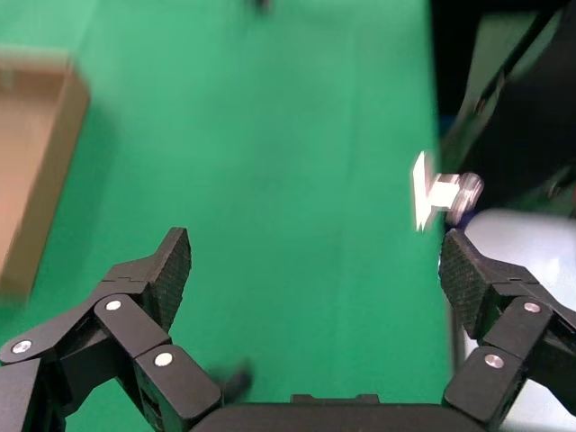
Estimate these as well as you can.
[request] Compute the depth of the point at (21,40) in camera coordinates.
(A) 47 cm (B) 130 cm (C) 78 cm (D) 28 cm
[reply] (A) 47 cm
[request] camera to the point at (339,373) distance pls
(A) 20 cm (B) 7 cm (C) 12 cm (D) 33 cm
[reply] (D) 33 cm
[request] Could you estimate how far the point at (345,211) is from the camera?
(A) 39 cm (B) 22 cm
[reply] (A) 39 cm
